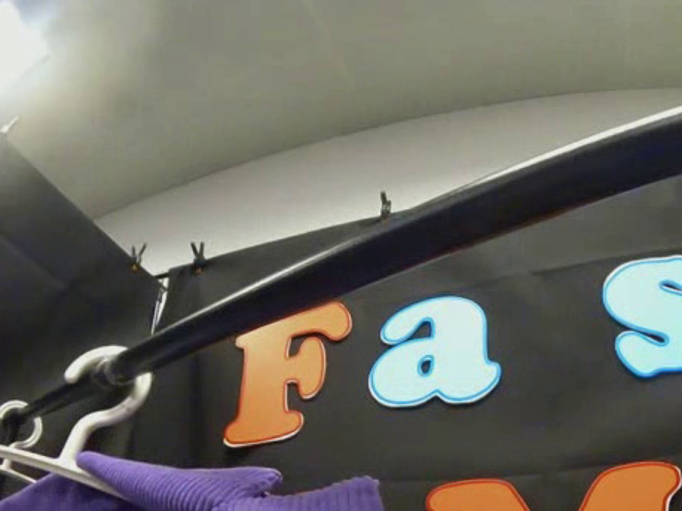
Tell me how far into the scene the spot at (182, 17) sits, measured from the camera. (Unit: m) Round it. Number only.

1.7

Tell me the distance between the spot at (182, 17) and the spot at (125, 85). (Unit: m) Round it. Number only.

0.5

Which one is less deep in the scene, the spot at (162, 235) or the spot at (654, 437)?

spot at (654, 437)

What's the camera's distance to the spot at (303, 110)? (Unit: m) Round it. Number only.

2.1

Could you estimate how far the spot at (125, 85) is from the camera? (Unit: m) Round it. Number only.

1.9

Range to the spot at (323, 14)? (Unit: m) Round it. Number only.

1.7

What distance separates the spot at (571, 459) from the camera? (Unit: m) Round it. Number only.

0.6

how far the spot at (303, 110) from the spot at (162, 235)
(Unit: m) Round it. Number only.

0.9

